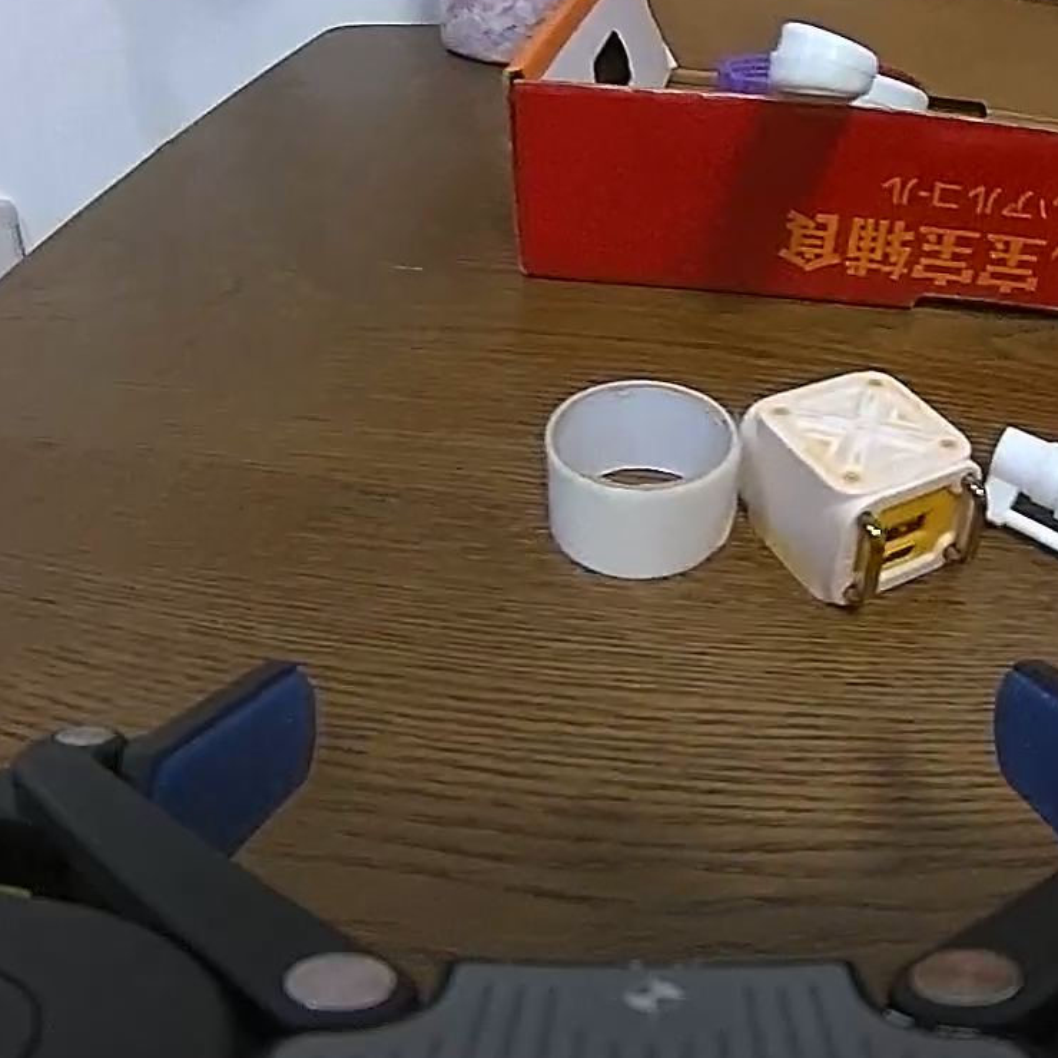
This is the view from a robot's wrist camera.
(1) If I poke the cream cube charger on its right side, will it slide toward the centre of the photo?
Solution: yes
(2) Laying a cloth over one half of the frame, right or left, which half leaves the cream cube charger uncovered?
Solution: left
